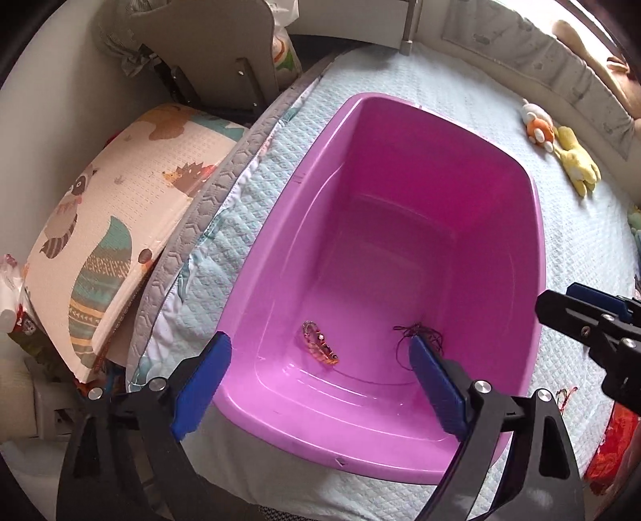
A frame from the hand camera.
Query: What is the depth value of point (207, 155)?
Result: approximately 47.2 cm
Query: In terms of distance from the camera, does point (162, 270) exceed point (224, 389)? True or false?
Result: true
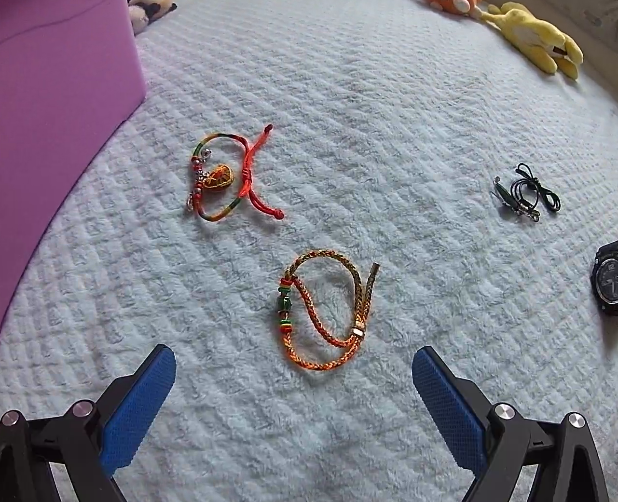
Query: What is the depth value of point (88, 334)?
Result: approximately 13.5 cm
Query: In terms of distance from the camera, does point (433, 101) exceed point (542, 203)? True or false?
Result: true
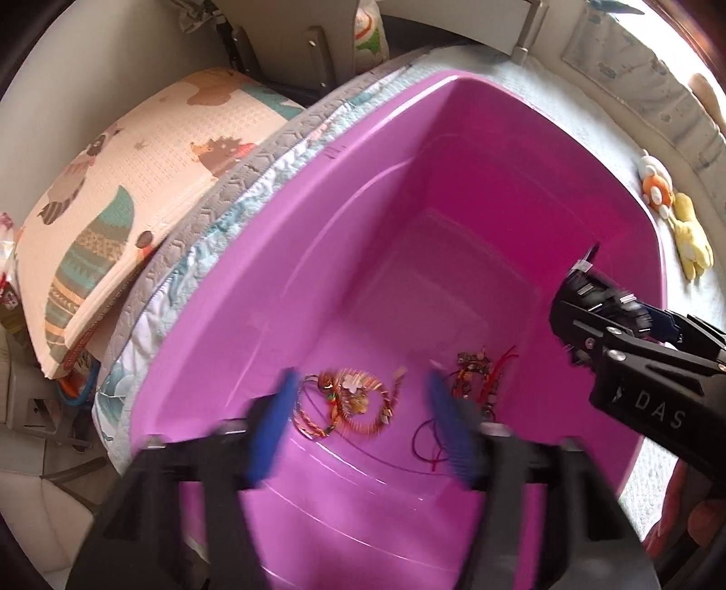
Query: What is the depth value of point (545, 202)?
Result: approximately 21.9 cm
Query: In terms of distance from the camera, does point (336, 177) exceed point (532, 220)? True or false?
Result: false
